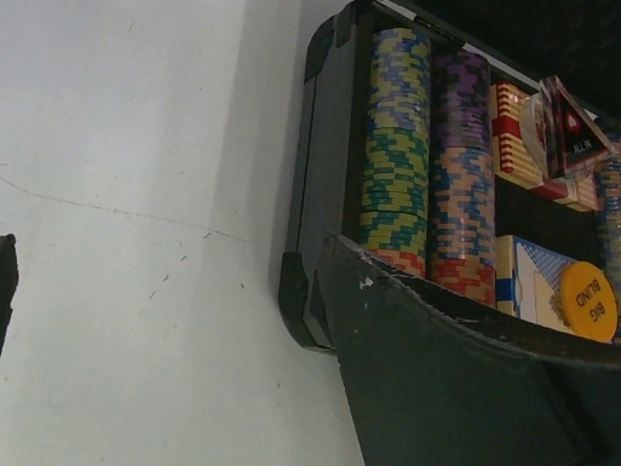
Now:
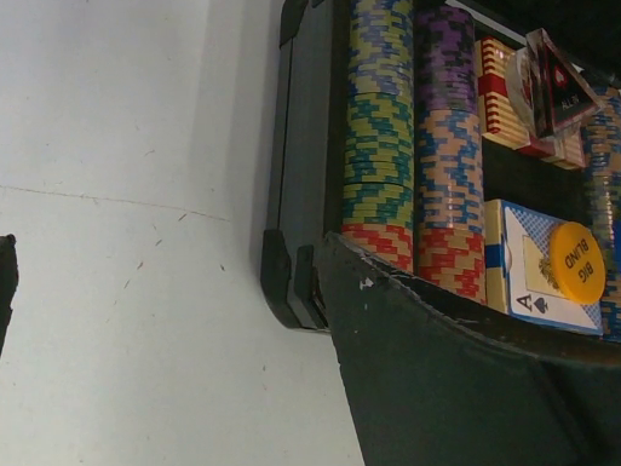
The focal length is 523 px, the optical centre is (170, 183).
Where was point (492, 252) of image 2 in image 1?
[503, 285]
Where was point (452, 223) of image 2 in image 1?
[464, 254]
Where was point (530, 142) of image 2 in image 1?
[543, 182]
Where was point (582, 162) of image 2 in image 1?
[596, 205]
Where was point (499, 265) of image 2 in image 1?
[510, 299]
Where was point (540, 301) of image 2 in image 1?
hidden
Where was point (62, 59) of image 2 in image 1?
[103, 84]
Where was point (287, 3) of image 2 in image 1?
[313, 42]
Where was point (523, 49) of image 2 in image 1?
[537, 94]
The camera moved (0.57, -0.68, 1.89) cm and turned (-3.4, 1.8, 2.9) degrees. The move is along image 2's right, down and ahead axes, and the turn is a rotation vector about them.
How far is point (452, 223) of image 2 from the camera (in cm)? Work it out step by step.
In image 1: (464, 254)
Lens distortion: small
Without the rotation = (464, 254) rotated by (3.4, -1.8, -2.9) degrees = (444, 208)
Parallax in y = 208 - 223 = -15 px
Pixels from centre = 208 - 183 = 25 px
Depth = (focal length · move down - pixels from centre · move ahead) / parallax = (523 · (-0.68) - 25 · 1.89) / (-15) = (-355.64 - 47.25) / (-15) = -402.89 / (-15) = 26.9 cm
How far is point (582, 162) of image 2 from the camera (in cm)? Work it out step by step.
In image 1: (596, 205)
Lens distortion: too large to triangulate
Estimated depth ≈ 33.9 cm
